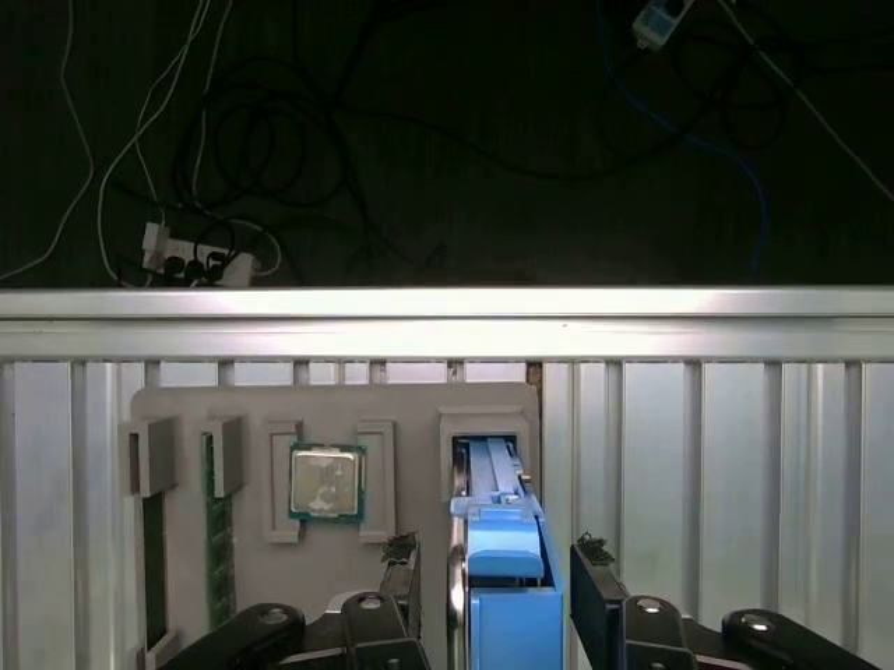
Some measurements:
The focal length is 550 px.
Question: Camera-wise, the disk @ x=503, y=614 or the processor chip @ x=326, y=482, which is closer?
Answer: That's the disk.

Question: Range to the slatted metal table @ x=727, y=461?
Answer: Looks like 27.8cm.

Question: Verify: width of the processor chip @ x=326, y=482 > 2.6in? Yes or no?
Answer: No

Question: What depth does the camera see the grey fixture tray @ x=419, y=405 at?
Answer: Depth: 27.5cm.

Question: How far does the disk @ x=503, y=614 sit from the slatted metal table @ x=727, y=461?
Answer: 20.1cm

